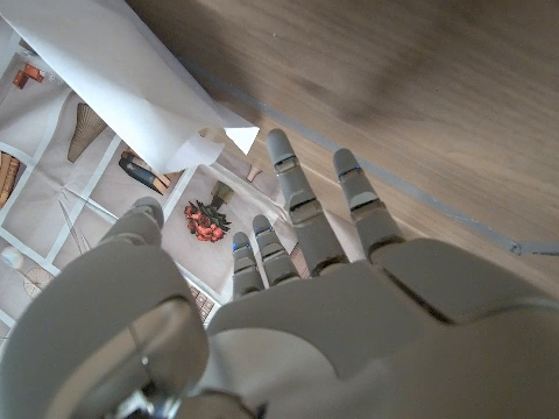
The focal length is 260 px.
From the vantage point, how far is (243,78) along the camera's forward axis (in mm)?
216

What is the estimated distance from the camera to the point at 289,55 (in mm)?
163

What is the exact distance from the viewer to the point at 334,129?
0.218 m

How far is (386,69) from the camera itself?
0.139 m

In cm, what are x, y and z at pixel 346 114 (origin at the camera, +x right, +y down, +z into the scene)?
(4.5, -6.1, 19.2)

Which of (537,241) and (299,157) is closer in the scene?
(537,241)

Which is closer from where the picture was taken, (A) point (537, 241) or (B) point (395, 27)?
(B) point (395, 27)

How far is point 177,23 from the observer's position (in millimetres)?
189

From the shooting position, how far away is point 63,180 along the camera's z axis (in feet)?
1.639

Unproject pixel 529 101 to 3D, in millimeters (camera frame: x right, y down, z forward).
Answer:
(98, -39, 121)

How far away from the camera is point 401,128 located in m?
0.176

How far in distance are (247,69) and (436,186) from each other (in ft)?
0.555

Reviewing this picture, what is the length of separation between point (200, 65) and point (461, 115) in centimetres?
20.0

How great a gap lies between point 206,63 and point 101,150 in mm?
425

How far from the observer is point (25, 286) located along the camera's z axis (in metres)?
0.479

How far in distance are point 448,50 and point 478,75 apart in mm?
16

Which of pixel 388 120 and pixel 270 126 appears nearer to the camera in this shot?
pixel 388 120

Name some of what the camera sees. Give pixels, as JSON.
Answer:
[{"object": "paper", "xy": [126, 76]}]
